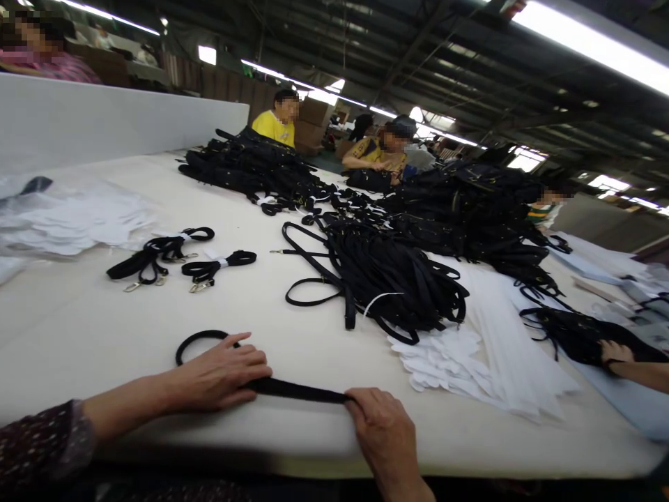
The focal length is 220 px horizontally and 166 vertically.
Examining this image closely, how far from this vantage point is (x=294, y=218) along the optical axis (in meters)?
0.886

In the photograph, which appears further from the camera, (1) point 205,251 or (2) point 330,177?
(2) point 330,177

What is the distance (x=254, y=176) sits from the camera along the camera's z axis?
3.102ft

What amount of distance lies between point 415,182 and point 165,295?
3.734 feet

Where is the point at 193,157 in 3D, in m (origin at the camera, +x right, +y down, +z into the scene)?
(-0.563, -0.494, 0.876)

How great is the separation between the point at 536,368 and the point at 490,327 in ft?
0.433

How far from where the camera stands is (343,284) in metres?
0.599

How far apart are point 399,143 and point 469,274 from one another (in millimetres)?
1250

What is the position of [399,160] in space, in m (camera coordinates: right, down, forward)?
(0.476, -0.881, 1.650)

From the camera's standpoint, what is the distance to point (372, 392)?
0.350 m

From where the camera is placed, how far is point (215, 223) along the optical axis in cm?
69.0

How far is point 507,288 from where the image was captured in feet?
2.926

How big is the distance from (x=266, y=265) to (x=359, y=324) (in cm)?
31.5

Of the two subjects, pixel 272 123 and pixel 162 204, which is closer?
pixel 162 204

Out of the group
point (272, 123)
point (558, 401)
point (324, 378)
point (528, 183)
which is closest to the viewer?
point (324, 378)

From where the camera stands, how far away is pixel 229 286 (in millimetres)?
510

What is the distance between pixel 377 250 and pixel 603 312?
1181 mm

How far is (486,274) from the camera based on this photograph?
938 millimetres

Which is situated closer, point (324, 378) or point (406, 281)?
point (324, 378)

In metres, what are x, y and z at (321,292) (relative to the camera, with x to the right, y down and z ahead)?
(-0.033, 0.141, 0.568)

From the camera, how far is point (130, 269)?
18.00 inches

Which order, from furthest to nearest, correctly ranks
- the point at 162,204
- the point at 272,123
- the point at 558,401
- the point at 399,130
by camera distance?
the point at 272,123, the point at 399,130, the point at 162,204, the point at 558,401

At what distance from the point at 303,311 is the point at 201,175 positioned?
82.7 centimetres
